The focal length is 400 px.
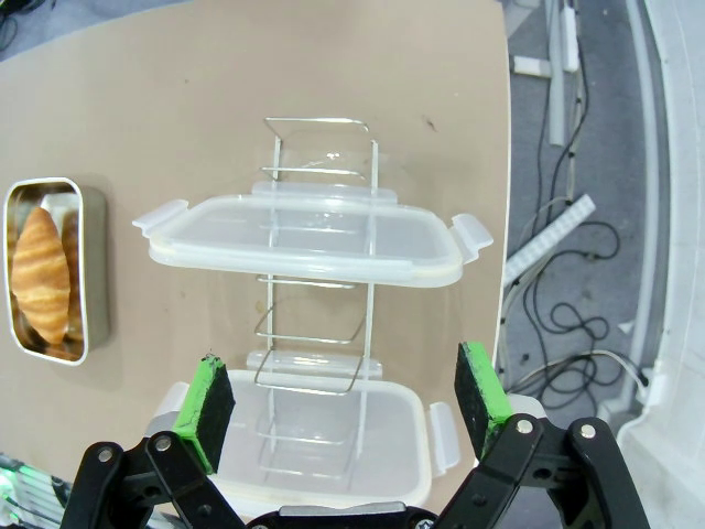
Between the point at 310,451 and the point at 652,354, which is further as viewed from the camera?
the point at 652,354

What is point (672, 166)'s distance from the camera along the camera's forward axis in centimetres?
121.9

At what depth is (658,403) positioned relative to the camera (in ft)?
4.02

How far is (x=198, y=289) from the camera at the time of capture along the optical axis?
1.203 feet

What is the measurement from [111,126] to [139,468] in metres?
0.40

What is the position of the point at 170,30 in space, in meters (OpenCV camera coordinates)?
(-0.202, -0.260, 0.343)

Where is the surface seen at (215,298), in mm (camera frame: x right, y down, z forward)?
(-136, 26, 367)

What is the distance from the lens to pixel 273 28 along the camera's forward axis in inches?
13.51

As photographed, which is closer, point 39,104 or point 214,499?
point 214,499

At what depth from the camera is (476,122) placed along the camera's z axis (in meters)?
0.35

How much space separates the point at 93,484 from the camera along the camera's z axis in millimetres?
68

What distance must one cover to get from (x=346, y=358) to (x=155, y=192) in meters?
0.25

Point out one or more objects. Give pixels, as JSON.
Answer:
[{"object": "wire rack", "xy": [320, 330]}]

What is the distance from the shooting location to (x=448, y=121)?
13.71 inches

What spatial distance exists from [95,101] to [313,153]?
266 millimetres

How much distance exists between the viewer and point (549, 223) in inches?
53.20

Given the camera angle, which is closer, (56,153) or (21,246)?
(21,246)

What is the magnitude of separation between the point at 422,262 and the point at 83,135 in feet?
1.29
